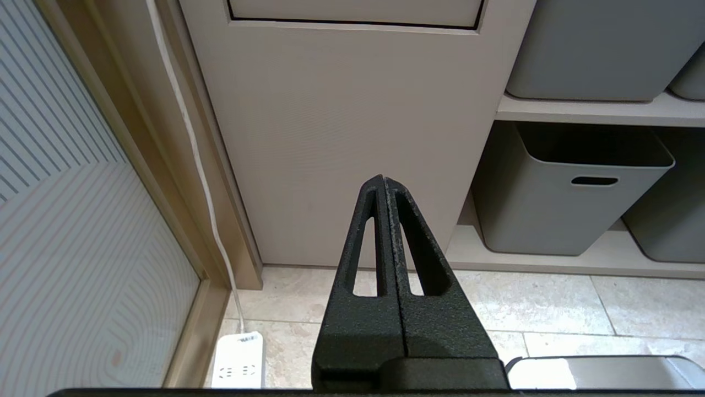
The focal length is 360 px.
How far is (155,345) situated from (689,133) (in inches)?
43.04

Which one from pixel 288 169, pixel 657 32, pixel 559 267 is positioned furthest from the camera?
pixel 559 267

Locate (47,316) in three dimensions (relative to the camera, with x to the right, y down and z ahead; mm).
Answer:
(-327, 121, 381)

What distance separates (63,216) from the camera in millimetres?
394

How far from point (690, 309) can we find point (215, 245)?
3.439ft

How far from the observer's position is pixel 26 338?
360mm

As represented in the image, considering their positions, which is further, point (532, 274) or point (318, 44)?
point (532, 274)

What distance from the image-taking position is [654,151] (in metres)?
0.658

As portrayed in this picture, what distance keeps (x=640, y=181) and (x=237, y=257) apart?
0.789m

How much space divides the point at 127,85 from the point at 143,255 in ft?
0.831

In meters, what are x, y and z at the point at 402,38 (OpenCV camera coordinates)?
(0.063, -0.204, 0.440)

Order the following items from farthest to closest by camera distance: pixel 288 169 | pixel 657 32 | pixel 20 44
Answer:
1. pixel 288 169
2. pixel 657 32
3. pixel 20 44

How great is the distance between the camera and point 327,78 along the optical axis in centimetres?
48.9

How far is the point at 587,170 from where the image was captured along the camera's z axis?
61.6 cm

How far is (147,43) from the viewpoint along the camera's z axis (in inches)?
16.28

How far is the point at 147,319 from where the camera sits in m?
0.566

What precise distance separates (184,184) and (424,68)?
425 millimetres

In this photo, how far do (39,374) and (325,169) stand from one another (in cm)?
44.8

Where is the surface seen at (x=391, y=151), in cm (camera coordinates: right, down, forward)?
(6.5, -8.5, 58.4)

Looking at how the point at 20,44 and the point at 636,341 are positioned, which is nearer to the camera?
the point at 20,44

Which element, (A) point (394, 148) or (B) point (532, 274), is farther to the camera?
(B) point (532, 274)

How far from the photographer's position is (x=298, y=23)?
1.442 ft

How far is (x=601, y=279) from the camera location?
84.2cm
